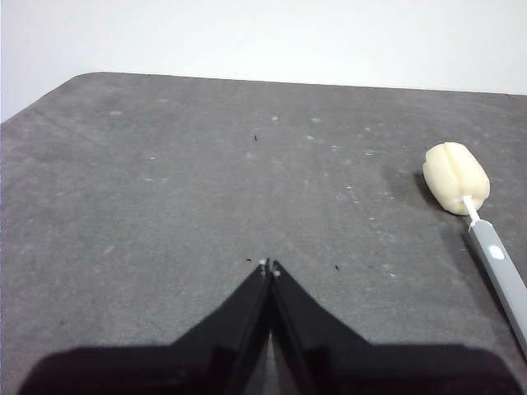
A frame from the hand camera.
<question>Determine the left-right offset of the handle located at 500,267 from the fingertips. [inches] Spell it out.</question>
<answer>seven inches right</answer>
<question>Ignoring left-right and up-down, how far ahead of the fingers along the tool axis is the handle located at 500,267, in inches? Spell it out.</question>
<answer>five inches</answer>
